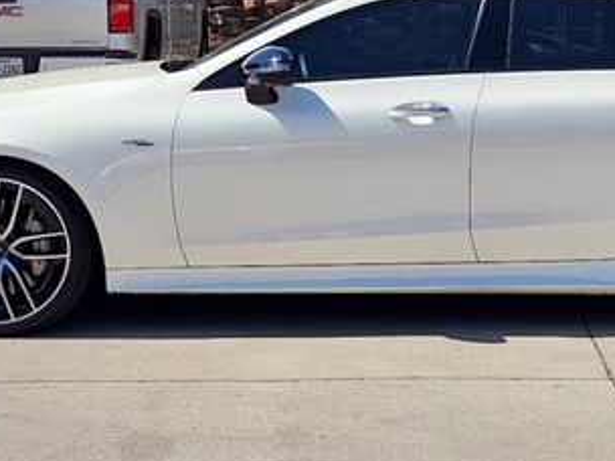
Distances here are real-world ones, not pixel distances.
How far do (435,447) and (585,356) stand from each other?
1247 mm

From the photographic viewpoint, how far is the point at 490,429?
15.8 ft

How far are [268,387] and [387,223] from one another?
0.95m

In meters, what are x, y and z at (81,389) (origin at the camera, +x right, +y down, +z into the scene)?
(-0.84, 0.59, 5.38)

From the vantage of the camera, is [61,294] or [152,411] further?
[61,294]

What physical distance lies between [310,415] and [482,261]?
127 centimetres

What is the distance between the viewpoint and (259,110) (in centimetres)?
592

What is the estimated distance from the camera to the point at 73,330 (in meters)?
6.20

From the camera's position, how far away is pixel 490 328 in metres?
6.12

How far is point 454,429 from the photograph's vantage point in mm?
4829

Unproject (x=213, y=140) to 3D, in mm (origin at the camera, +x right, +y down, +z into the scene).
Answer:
(-392, -378, 5892)

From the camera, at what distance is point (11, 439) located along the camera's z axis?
15.9ft

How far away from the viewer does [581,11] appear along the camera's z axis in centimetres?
600

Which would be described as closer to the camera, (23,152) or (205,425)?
(205,425)

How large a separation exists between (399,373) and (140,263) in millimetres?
1238

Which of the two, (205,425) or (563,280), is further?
(563,280)

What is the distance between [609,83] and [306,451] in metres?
2.21

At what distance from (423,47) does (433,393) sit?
160cm

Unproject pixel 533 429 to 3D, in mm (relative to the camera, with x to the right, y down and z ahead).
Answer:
(778, 688, 4813)

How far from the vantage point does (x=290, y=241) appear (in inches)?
233

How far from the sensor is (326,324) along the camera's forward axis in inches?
246
